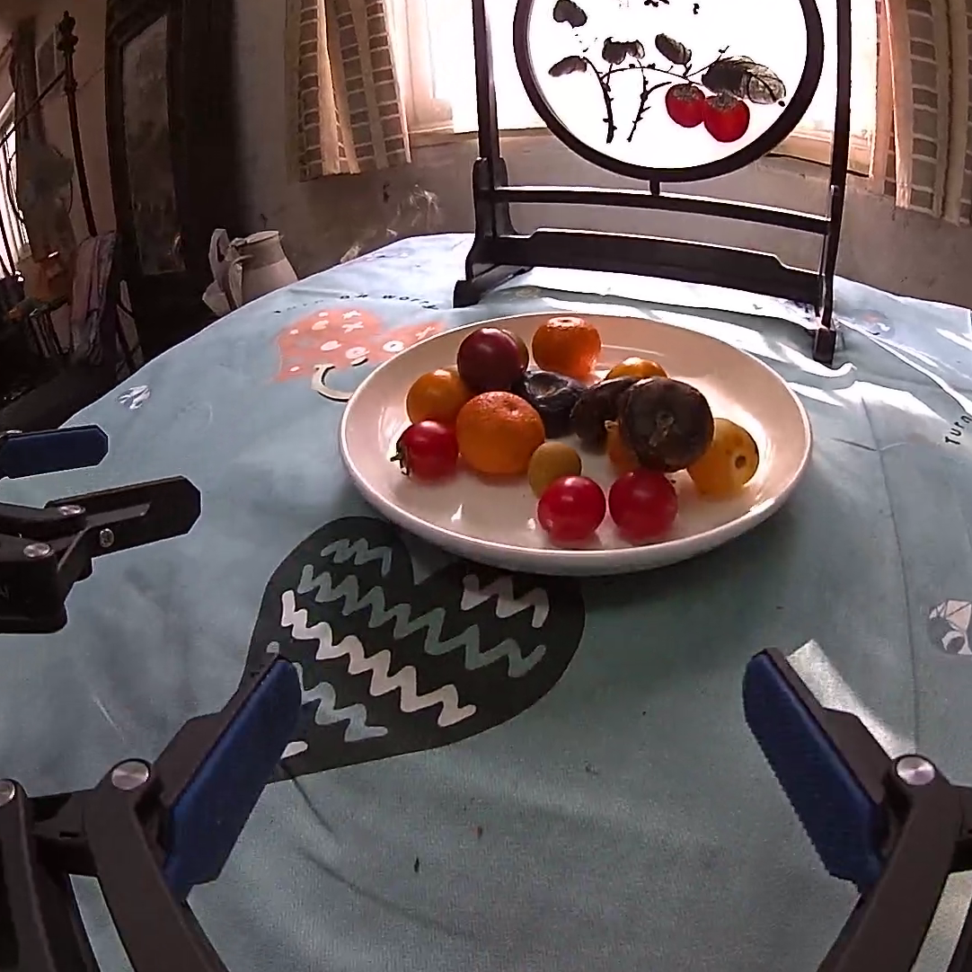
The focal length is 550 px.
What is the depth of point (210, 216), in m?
1.261
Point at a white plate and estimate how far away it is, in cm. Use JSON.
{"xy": [766, 419], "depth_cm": 29.9}
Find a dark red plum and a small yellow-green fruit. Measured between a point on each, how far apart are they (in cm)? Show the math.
Dark red plum: pixel (490, 357), depth ≈ 30.7 cm
Small yellow-green fruit: pixel (555, 462), depth ≈ 25.9 cm
Difference across the image ≈ 7.3 cm
Depth difference = 30.7 − 25.9 = 4.8 cm
Distance = √(difference across the image² + depth difference²) = √(7.3² + 4.8²) = 8.7 cm
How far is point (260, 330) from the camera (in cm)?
46.8
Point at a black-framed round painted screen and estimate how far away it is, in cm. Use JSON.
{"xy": [667, 96], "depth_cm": 38.6}
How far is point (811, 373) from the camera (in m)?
0.388
